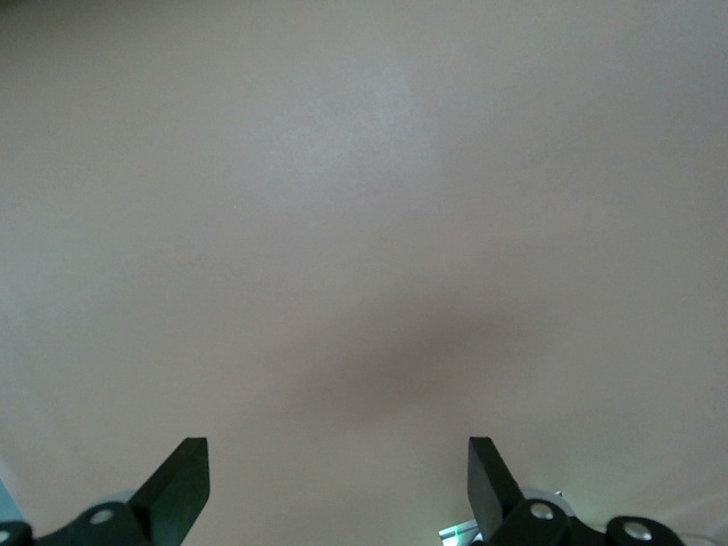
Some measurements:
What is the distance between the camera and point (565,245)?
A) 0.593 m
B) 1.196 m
A
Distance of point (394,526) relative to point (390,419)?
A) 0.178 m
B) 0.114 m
A
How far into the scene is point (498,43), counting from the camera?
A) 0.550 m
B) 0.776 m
A
